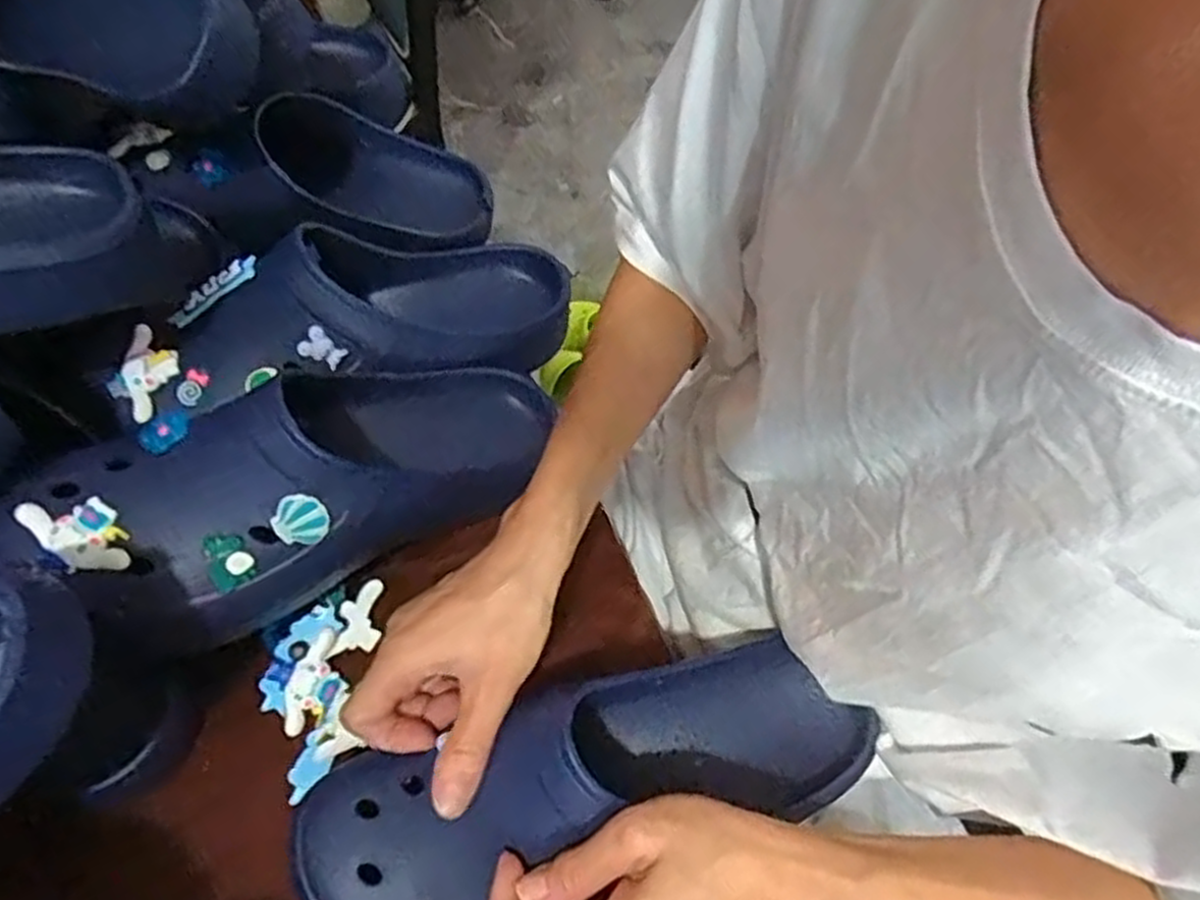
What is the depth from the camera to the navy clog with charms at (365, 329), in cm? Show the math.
Edges: (108, 385), (569, 290)
Actual size parallel to the image plane: about 29.6 cm
Apparent size = sqrt((569 - 108)^2 + (385 - 290)^2) = 471 px
Focal length: about 790 px
Distance = focal length * actual size / apparent size = 790 * 29.6 / 471 = 49.6 cm
